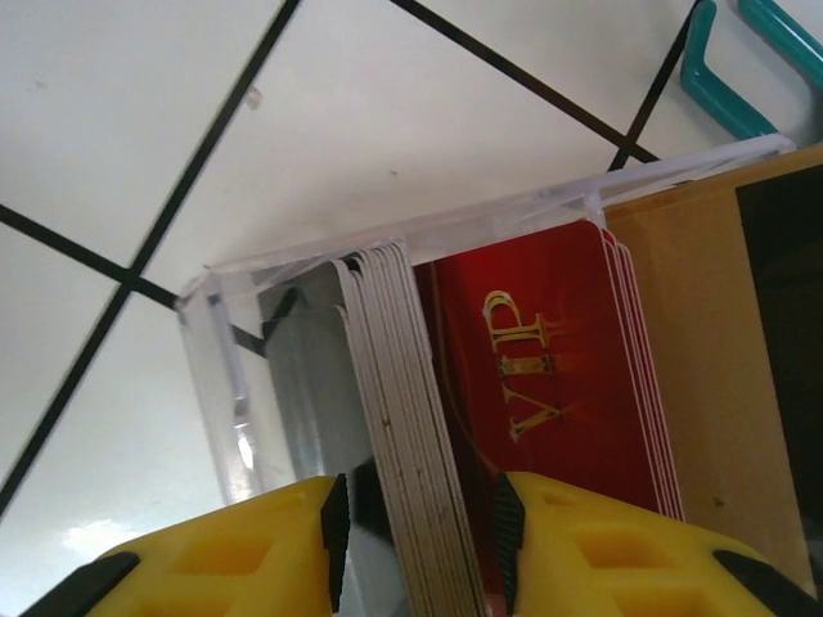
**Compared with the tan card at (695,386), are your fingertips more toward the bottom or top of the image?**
bottom

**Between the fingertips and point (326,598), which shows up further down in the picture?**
point (326,598)

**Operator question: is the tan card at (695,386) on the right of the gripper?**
yes

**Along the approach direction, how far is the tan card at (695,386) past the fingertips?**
8 millimeters

